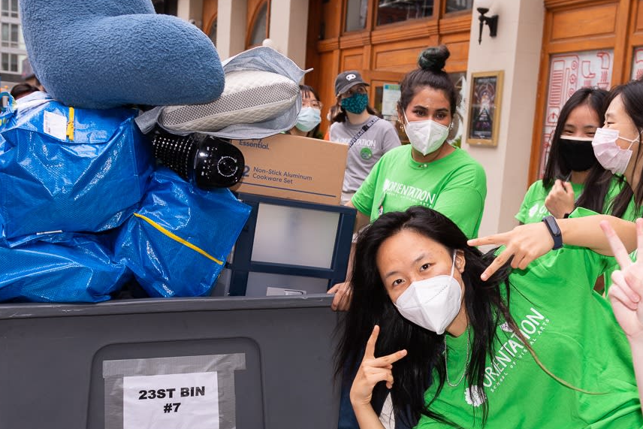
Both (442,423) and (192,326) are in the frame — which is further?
(192,326)

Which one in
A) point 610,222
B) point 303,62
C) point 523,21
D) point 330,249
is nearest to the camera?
point 610,222

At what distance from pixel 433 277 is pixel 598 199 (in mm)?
793

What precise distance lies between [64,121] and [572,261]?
1.44 meters

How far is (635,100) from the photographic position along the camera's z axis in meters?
2.22

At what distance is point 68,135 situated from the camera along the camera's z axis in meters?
2.33

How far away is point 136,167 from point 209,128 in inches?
10.9

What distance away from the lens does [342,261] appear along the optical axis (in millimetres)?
2828

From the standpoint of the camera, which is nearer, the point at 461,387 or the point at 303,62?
the point at 461,387

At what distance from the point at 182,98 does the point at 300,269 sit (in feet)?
2.34

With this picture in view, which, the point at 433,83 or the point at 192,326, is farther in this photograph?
the point at 433,83

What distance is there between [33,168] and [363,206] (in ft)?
4.96

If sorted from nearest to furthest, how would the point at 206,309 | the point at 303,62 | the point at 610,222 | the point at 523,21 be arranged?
1. the point at 610,222
2. the point at 206,309
3. the point at 523,21
4. the point at 303,62

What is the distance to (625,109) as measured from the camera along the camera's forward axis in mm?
2233

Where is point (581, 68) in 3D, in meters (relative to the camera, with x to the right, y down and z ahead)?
(2.59, -1.45, 7.90)

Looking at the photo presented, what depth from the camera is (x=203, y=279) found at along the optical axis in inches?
97.6

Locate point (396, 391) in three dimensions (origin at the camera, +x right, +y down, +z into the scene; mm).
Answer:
(194, 455, 2024)

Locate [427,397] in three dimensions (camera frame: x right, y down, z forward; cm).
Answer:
(27, 47, 200)

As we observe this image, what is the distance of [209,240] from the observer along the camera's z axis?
97.0 inches

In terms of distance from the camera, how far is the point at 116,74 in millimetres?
2367

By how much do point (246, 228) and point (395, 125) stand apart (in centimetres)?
470

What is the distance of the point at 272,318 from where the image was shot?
2480 millimetres

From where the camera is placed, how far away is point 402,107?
329cm
